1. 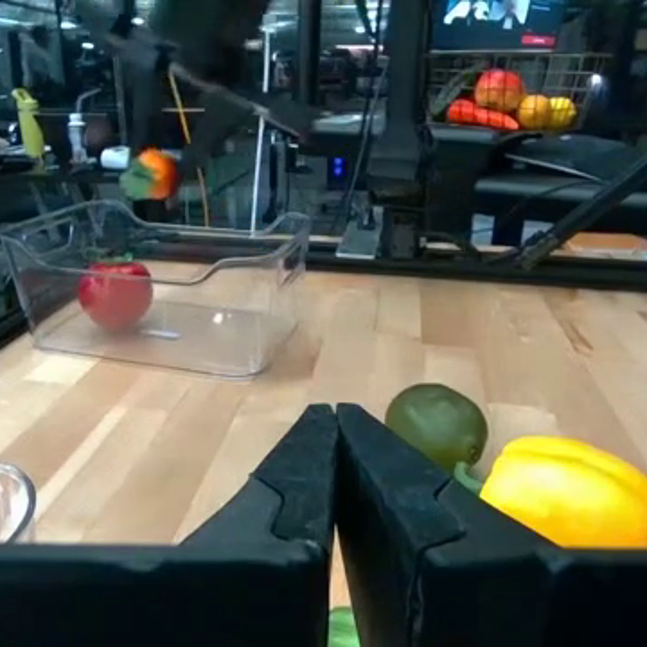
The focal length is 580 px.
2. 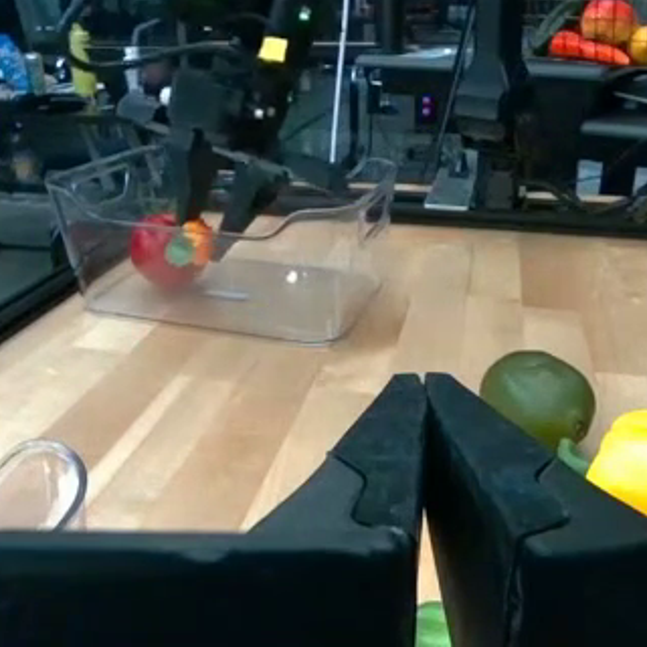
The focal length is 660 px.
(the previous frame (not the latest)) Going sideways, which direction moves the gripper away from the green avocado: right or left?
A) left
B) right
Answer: A
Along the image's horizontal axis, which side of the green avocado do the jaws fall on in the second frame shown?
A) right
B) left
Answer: B
